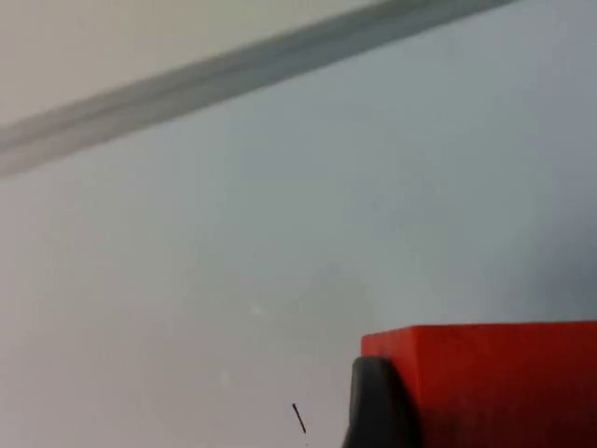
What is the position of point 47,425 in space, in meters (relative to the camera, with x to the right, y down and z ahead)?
(-0.096, 0.072, 0.218)

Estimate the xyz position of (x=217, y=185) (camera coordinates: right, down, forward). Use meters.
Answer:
(-0.035, -0.021, 0.241)

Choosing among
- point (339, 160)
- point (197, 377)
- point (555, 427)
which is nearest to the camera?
point (555, 427)

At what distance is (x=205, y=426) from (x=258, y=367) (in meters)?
0.030

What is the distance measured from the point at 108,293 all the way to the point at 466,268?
0.148m

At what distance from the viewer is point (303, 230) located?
9.48 inches

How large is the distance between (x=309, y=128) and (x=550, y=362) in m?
0.170

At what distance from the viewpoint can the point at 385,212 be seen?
0.246 metres

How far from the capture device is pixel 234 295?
0.233 metres

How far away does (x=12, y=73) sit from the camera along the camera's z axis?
243 mm

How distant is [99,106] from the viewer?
0.244 metres

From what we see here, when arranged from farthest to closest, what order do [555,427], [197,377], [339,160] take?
[339,160], [197,377], [555,427]

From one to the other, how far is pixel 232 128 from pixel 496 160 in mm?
118

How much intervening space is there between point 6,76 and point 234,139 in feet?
0.325

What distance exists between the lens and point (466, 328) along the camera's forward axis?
0.101m

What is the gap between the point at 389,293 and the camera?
0.786 ft

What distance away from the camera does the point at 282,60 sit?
25.6 centimetres

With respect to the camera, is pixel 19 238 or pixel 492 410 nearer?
pixel 492 410

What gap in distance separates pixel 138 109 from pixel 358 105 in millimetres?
95

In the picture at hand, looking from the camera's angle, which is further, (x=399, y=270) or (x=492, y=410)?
(x=399, y=270)

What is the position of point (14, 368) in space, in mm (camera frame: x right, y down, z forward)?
(-110, 51, 220)

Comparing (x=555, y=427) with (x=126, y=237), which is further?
(x=126, y=237)

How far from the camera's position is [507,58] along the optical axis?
0.267 m
